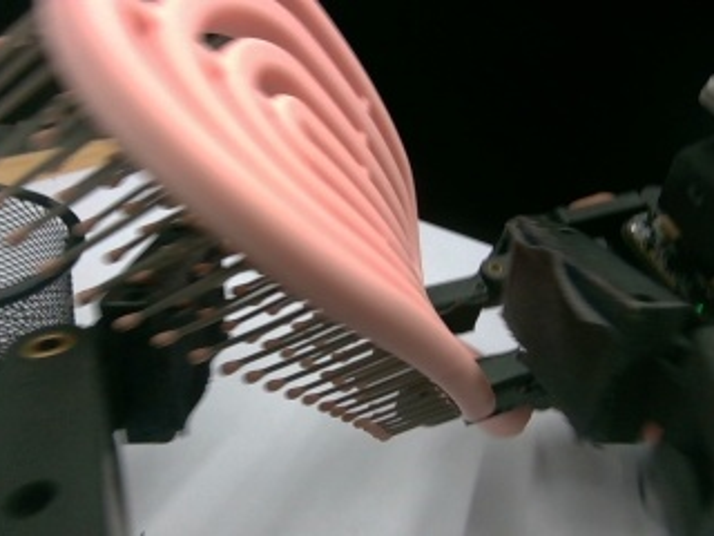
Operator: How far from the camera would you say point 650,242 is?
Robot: 6.9 in.
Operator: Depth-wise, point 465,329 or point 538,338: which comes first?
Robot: Point 538,338.
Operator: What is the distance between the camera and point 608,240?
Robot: 7.3 in.
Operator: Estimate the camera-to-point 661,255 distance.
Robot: 6.8 in.
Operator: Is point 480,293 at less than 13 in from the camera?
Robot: Yes.
